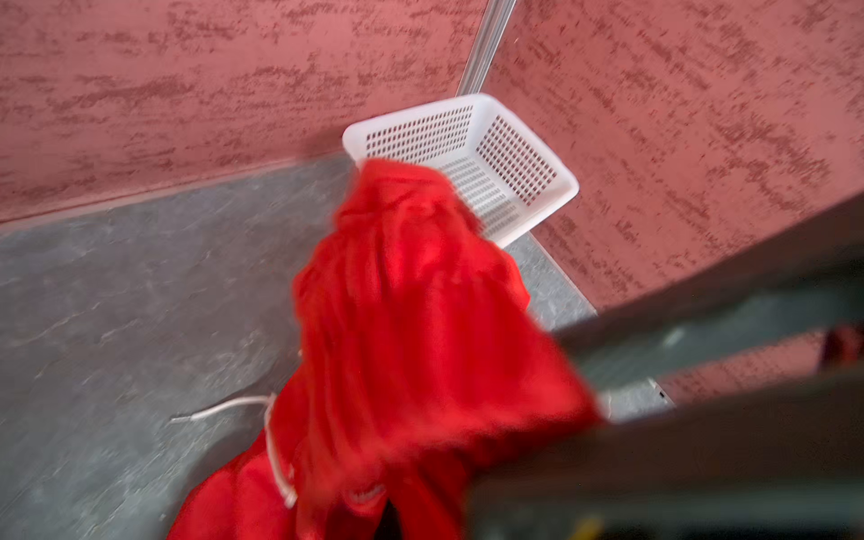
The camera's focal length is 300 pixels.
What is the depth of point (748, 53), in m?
0.347
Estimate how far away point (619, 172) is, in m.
0.492
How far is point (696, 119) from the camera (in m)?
0.399
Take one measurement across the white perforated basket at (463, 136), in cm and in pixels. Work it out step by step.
Physical size ≈ 29.9 cm
Edge pixels: (394, 112), (558, 208)
Apparent size = √((558 - 394)² + (208 - 112)²) = 190 px
